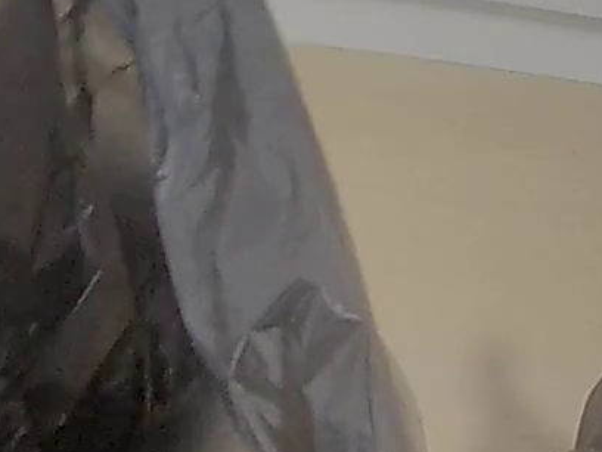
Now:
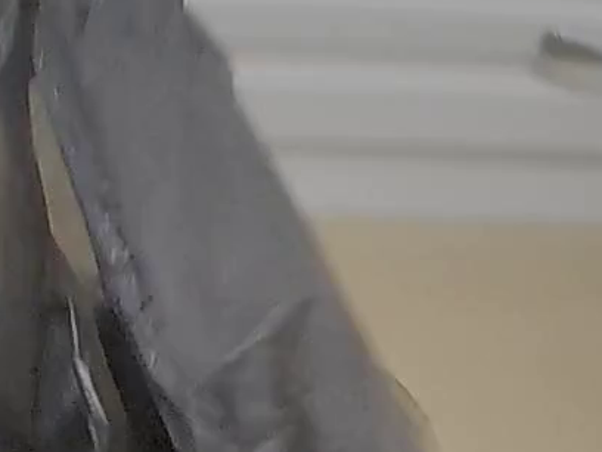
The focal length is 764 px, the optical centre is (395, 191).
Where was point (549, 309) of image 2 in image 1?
[485, 151]
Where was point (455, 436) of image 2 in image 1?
[379, 256]
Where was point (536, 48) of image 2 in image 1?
out of view
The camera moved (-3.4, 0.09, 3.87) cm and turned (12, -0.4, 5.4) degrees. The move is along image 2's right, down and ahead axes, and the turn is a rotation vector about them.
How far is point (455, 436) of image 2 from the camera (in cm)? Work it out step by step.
Match in image 1: (379, 256)
Lens distortion: too large to triangulate
Estimated depth ≈ 44.7 cm
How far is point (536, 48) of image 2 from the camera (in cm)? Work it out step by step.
Match in image 1: out of view, so can't triangulate
Estimated depth ≈ 47.0 cm
